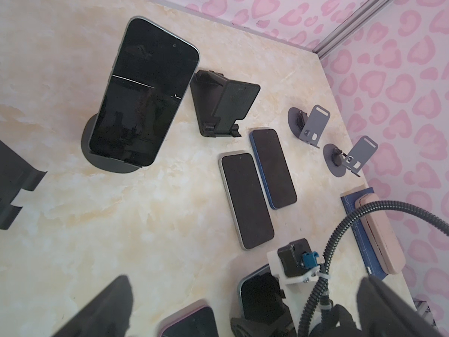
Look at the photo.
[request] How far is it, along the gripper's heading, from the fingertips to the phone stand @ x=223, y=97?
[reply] About 12.2 in.
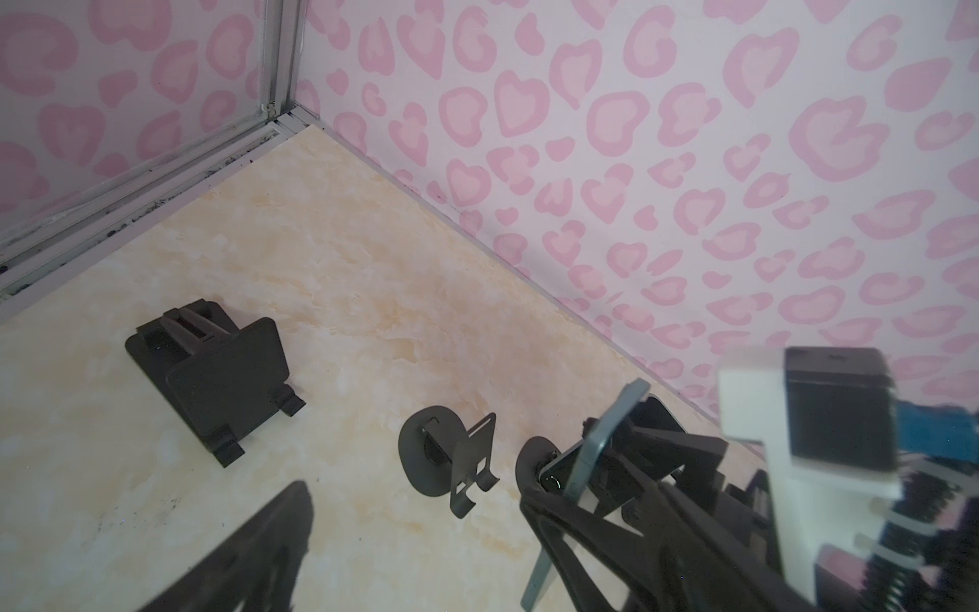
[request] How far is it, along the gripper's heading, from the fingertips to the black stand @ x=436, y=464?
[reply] About 7.5 in.
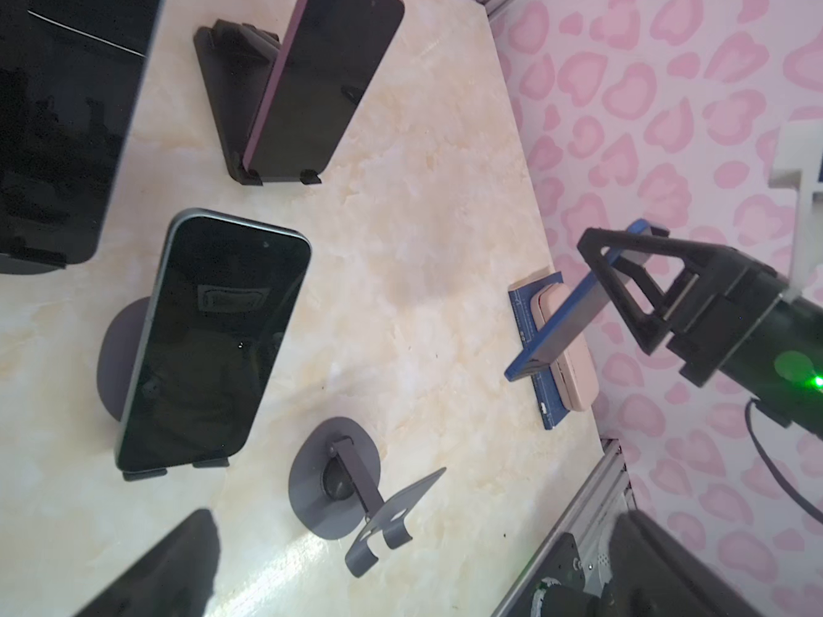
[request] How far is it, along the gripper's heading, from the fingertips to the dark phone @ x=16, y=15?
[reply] About 4.2 in.
